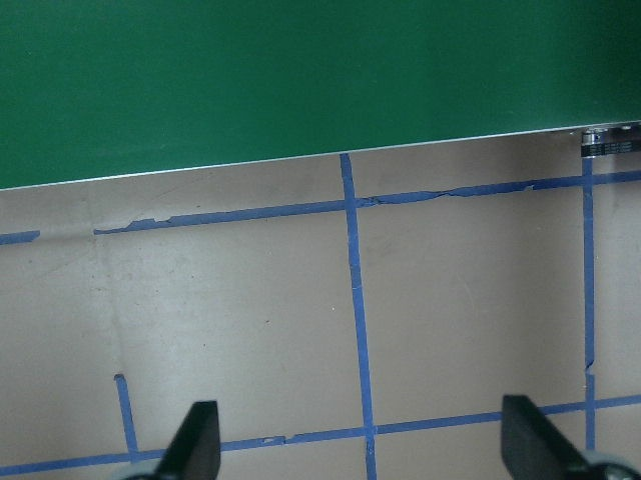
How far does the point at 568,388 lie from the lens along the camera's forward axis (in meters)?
0.496

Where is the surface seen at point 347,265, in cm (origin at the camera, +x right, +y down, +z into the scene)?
(2.5, 2.6, 46.7)

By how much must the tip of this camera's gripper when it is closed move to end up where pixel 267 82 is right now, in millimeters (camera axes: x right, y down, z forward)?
(-55, -183, 209)

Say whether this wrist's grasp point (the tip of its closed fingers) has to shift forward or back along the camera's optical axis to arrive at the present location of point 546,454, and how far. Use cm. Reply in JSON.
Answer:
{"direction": "back", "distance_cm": 4.5}

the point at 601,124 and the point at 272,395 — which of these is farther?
the point at 272,395

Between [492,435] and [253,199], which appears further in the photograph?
[492,435]

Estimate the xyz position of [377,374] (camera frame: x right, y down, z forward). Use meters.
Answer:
(0.057, 0.140, 0.485)

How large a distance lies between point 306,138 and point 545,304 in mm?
304

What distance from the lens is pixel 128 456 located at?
19.14 inches

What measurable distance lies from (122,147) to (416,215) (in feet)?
0.895

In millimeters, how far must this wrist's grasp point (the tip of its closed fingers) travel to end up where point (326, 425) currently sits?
358

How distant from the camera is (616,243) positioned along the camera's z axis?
1.560 feet

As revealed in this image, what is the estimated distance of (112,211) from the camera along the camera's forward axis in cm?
45.0

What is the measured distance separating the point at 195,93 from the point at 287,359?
0.271m

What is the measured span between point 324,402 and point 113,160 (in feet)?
1.017

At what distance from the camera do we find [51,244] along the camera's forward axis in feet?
1.481

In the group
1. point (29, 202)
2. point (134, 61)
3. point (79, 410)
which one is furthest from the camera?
point (79, 410)

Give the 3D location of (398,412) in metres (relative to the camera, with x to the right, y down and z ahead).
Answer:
(0.080, 0.182, 0.492)

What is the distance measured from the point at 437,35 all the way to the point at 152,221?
306 mm

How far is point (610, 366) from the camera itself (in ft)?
1.623

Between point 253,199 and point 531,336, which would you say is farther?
point 531,336

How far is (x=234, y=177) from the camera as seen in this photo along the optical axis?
1.476 ft

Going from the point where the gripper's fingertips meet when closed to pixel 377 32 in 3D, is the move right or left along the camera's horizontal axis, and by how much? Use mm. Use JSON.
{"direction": "right", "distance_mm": 31}

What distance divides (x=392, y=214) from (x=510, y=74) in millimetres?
161

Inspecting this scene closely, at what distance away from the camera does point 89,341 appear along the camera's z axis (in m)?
0.467

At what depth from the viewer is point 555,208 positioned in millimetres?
467

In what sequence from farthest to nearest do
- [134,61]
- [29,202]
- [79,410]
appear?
[79,410]
[29,202]
[134,61]
